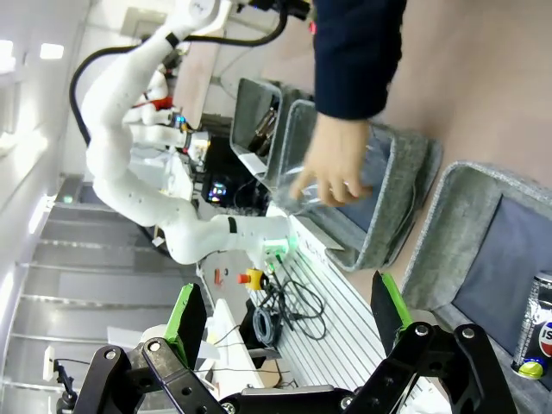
Is the gap between the camera and the surface at (283, 84) smaller than 35 centimetres? Yes or no?

No

Does the surface at (272, 234) fall at a range of less than 71 centimetres from the camera? Yes or no?

No

Estimate the camera's range to the surface at (218, 190). (Unit: centimetres)

The distance from the camera to the surface at (218, 190) is 266.4 centimetres.

What distance separates the surface at (456, 211) from the surface at (169, 283)? (Unit: centimetres)

The straight-line distance between the surface at (456, 211) and the surface at (169, 283) is 419.4 centimetres.

Depth of the surface at (81, 250) from the viewer? (Unit: centimetres)

The camera sees the surface at (81, 250) at a depth of 373.1 centimetres.

Need depth of the surface at (456, 211) from the camera. (Unit: centimetres)

The z-distance from the camera to the surface at (456, 211) is 34.4 centimetres.

